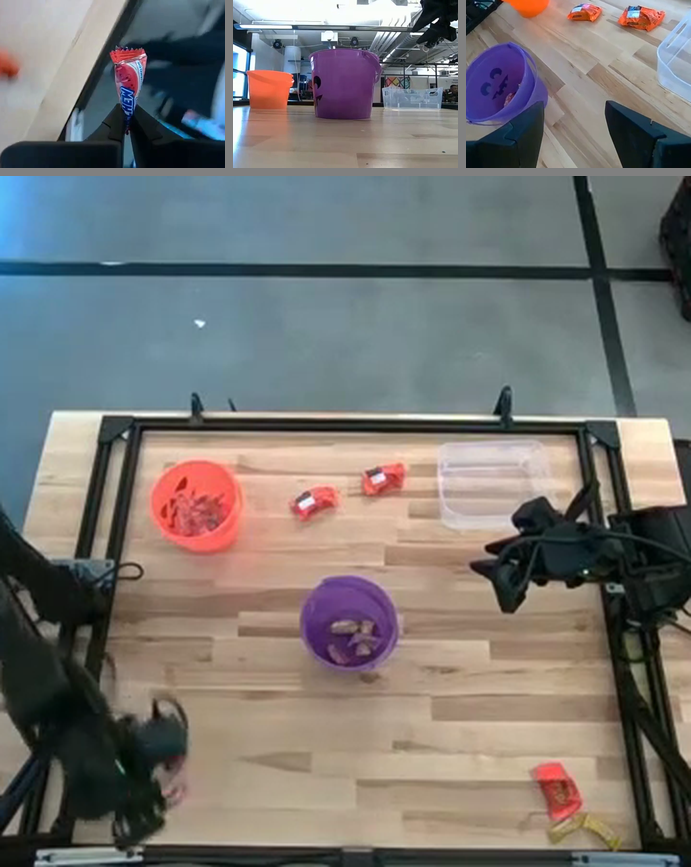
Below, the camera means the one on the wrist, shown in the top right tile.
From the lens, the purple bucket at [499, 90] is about 374 mm away.
